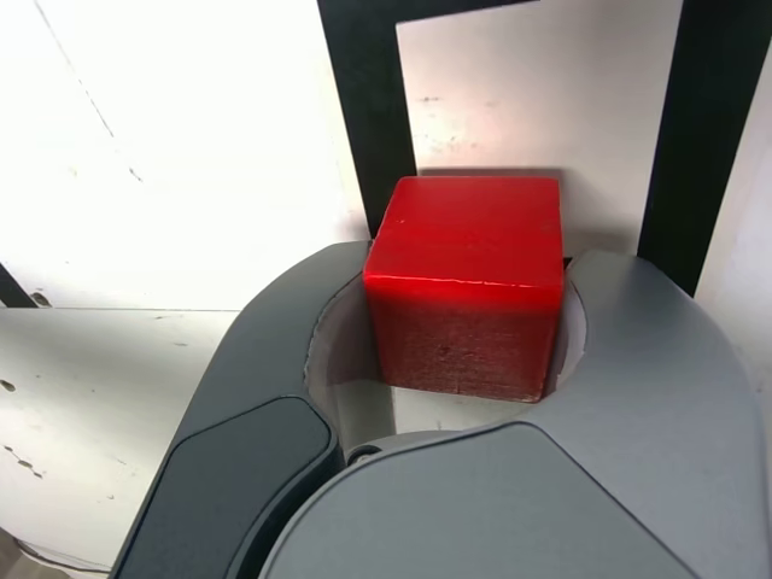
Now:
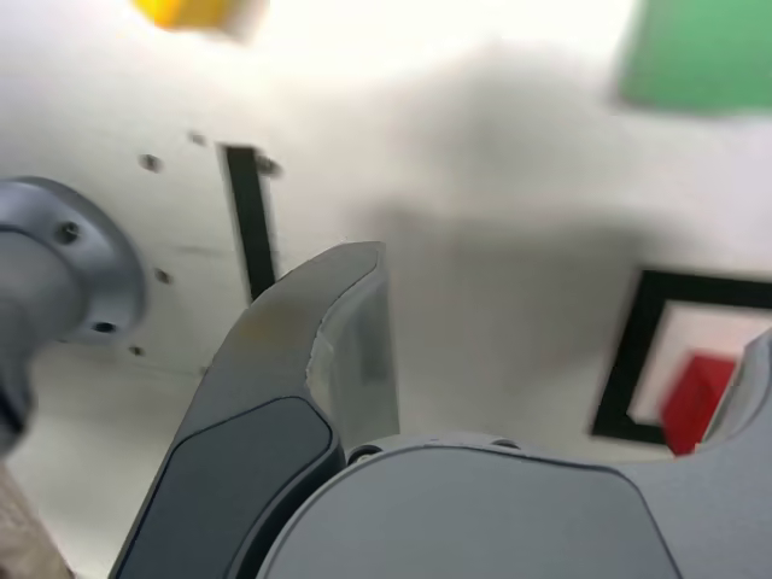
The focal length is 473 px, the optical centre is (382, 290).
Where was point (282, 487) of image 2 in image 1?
on the gripper
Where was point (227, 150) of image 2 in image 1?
out of view
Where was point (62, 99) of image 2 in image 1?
out of view
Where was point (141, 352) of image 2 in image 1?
out of view
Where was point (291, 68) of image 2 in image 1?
out of view
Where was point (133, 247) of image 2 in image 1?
out of view
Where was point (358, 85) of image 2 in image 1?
out of view
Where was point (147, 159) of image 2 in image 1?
out of view
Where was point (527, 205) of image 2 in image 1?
out of view
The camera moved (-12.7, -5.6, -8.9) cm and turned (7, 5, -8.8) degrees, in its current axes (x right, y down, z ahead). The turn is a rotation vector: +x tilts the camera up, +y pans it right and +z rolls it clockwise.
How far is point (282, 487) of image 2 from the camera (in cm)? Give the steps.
Same point in image 1: it moves with the camera, so can't triangulate
Depth by eye ≈ 6.3 cm
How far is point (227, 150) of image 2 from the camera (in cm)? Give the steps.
Same point in image 1: out of view, so can't triangulate
Depth by eye ≈ 21.9 cm
